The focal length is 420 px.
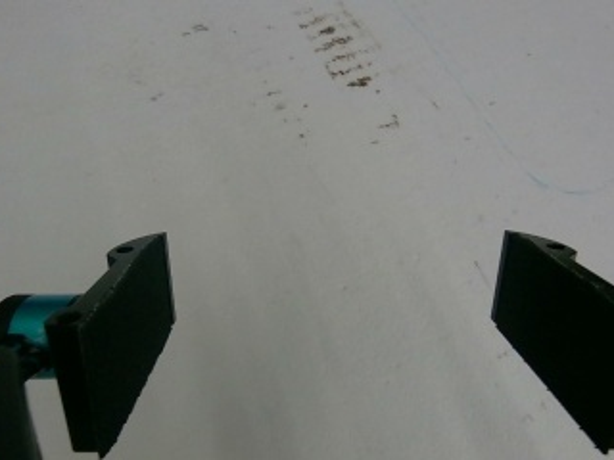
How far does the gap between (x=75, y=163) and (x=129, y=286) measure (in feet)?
0.50

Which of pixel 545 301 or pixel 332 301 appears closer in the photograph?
pixel 545 301

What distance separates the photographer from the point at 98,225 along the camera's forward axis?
19.0cm

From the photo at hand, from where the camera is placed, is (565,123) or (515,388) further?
(565,123)

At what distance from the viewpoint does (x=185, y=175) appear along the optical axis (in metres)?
0.21

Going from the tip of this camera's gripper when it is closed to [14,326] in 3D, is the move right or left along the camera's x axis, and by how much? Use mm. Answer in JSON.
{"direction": "left", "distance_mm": 55}

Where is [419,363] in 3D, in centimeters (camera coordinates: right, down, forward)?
(5.0, 6.0, 18.9)

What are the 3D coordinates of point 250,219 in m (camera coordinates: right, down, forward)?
(-0.028, -0.005, 0.204)

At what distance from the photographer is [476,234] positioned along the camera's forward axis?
22.3 cm

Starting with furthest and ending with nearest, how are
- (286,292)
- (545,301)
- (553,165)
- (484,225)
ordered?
(553,165), (484,225), (286,292), (545,301)

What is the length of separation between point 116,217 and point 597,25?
36.1 centimetres

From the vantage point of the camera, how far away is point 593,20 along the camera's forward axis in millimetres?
320

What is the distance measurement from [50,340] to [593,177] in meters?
0.29

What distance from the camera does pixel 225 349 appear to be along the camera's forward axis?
177 millimetres

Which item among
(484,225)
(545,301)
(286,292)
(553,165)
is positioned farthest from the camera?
(553,165)

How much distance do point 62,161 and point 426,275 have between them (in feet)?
0.62

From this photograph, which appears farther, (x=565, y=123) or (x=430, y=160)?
(x=565, y=123)

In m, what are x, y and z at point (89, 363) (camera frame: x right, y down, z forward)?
(-0.034, 0.021, 0.062)

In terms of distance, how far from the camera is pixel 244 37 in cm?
25.3

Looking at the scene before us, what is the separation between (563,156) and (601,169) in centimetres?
2.4

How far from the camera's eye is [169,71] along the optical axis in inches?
9.18

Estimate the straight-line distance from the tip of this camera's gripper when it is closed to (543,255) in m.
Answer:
0.05

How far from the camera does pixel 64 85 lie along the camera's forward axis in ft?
0.71

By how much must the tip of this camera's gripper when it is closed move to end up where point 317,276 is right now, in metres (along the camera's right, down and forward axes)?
(0.001, 0.016, 0.085)

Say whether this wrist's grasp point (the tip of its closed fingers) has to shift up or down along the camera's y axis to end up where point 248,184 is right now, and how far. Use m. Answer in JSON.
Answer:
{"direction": "up", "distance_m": 0.029}

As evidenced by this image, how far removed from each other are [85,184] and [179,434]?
122 millimetres

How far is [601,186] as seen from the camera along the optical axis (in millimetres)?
252
